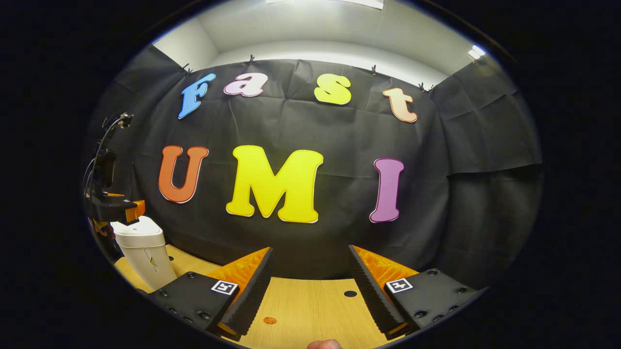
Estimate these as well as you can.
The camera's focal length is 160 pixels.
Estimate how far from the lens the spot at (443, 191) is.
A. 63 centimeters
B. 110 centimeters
A
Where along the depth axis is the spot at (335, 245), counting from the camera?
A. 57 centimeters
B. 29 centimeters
A
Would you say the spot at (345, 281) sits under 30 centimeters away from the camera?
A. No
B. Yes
A
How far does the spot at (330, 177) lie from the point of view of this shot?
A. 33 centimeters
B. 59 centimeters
B
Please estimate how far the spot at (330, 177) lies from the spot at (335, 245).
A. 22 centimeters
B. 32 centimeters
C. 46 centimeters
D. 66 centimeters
B
